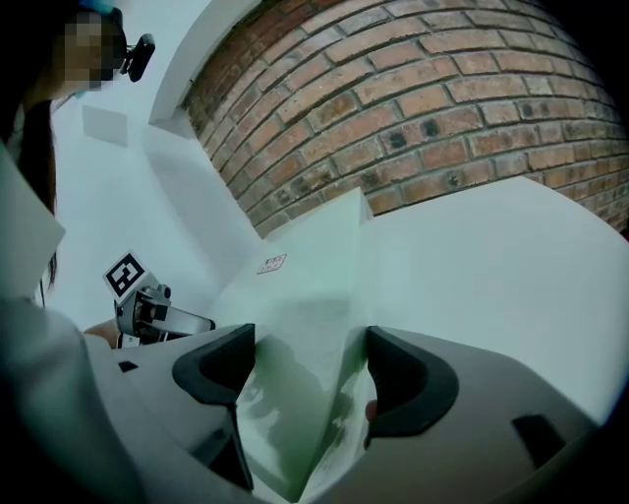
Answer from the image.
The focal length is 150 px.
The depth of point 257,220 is 19.4 inches.
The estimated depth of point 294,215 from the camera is 17.0 inches.
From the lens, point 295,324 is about 3.3 inches away.
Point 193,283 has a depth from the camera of 13.5 inches.
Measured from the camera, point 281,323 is 3.5 inches away.
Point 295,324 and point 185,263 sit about 16.9 inches from each other.
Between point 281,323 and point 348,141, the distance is 13.9 inches.
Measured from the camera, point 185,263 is 13.3 inches away.
